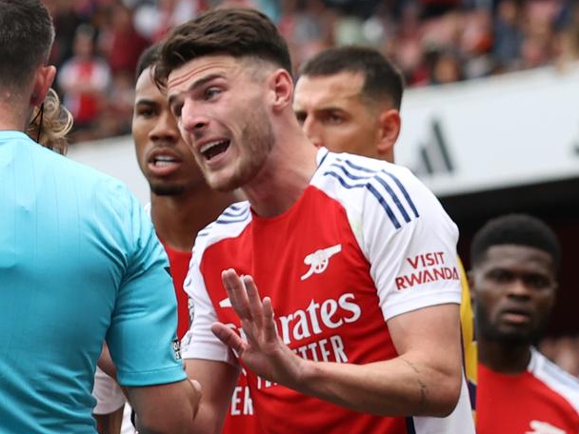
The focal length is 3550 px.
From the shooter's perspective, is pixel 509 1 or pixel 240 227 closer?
pixel 240 227

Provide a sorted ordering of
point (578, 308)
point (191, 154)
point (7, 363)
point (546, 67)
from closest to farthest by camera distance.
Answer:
1. point (7, 363)
2. point (191, 154)
3. point (546, 67)
4. point (578, 308)

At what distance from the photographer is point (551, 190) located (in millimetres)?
35273

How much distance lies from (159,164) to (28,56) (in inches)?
141

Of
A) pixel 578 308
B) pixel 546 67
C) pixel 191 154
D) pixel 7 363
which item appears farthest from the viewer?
pixel 578 308

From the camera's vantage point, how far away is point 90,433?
25.0 ft

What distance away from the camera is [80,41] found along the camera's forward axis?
1582 inches

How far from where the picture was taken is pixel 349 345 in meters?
8.77

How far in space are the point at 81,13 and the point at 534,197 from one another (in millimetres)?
9055

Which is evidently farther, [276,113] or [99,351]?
[276,113]

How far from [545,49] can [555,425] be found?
19768 mm

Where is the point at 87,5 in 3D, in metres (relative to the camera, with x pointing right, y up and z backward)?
(-2.47, 2.59, -43.35)

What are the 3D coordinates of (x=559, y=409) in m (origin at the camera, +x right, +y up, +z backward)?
(0.94, -0.67, -12.38)

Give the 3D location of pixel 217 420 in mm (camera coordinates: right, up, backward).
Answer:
(-179, -508, -8876)

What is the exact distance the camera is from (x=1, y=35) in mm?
7446

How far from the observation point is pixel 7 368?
7.25 meters

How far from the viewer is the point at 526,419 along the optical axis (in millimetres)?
12278

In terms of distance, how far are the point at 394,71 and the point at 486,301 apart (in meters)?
1.15

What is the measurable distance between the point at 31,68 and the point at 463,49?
2627 centimetres

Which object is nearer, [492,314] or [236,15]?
[236,15]

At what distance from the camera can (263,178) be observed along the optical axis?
361 inches

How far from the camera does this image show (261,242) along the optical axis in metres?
9.26

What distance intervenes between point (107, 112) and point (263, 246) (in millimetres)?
29008
